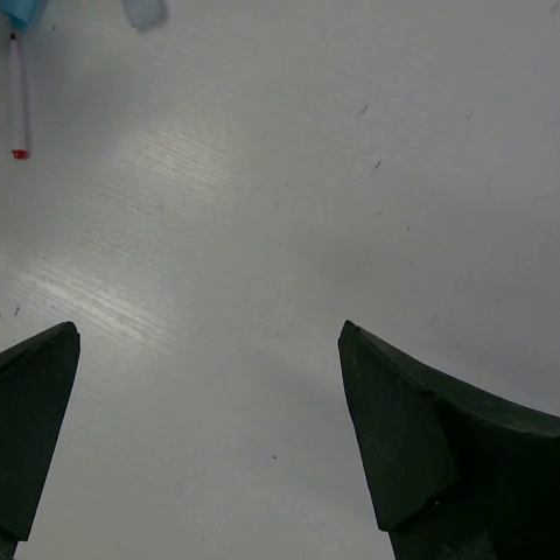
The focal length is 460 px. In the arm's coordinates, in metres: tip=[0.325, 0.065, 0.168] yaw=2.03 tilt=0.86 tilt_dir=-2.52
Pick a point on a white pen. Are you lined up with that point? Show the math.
White pen: at (20, 142)
Going straight down, the gripper lands at: (262, 298)
Offset right in the image ≈ -0.171 m
Offset up in the image ≈ 0.109 m
Image right, in the arm's axes = (cos(yaw), sin(yaw)) = (cos(2.03), sin(2.03)) = (-0.443, 0.896)
Image up, in the arm's axes = (-sin(yaw), cos(yaw)) = (-0.896, -0.443)
Move = offset right × image right + offset up × image up = -0.171 × (-0.443, 0.896) + 0.109 × (-0.896, -0.443) = (-0.022, -0.202) m
Target = tip + move = (0.325, 0.065) + (-0.022, -0.202) = (0.303, -0.137) m
Length of the move = √((-0.022)² + (-0.202)²) = 0.203 m
Lined up (within 0.02 m)? 0.203 ≥ 0.02, so no
